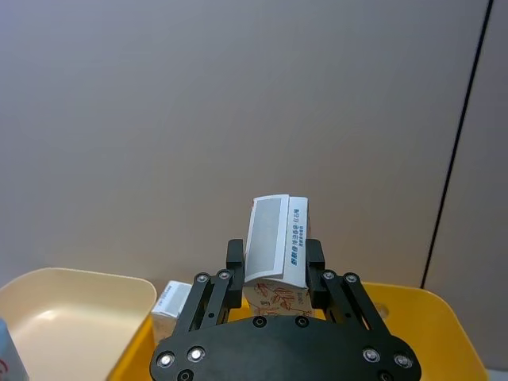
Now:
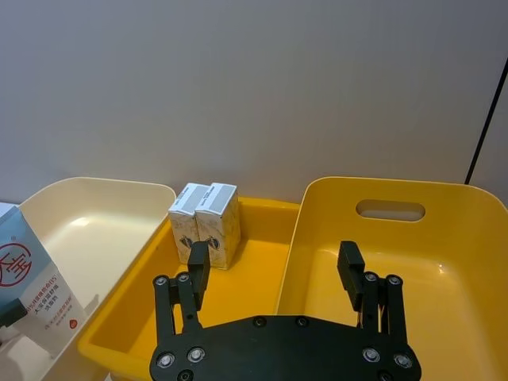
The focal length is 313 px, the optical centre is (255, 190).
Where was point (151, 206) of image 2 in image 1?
[128, 300]
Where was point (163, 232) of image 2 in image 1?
[143, 332]
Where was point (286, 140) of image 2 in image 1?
hidden
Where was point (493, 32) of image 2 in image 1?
[429, 176]
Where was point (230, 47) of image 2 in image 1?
[221, 167]
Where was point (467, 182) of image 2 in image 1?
[422, 287]
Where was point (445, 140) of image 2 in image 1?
[402, 251]
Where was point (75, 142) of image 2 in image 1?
[58, 234]
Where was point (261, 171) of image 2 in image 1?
hidden
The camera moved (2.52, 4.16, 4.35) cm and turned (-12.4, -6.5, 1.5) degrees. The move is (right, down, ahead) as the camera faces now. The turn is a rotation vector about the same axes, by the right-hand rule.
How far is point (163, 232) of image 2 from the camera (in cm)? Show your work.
Match in image 1: (143, 332)
Lens distortion: small
Without the rotation = (143, 332) rotated by (12.4, 6.5, -1.5) degrees = (190, 256)
Parallax in x = 190 - 163 = 27 px
Pixels from centre = 190 - 255 = -65 px
Depth = (focal length * move right - pixels from centre * move ahead) / parallax = (313 * 2.52 - (-65) * 4.35) / 27 = (788.76 - (-282.75)) / 27 = 1071.51 / 27 = 39.7 cm
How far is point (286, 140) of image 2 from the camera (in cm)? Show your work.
Match in image 1: hidden, so can't triangulate
Depth by eye: about 37.6 cm
